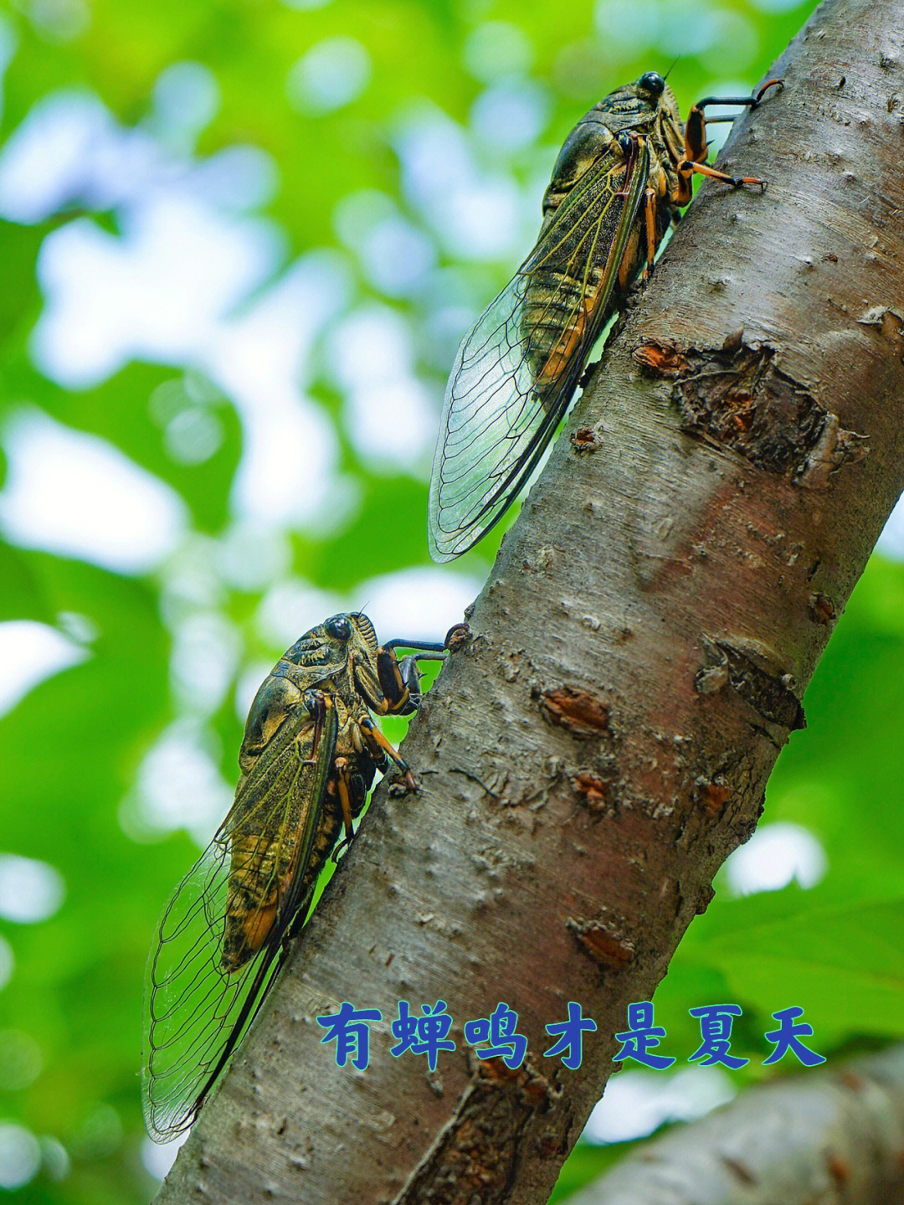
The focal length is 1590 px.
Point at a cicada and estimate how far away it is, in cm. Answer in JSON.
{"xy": [269, 852], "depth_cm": 16.7}
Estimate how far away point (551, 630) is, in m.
0.131
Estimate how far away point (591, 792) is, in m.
0.126
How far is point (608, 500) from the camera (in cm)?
13.3
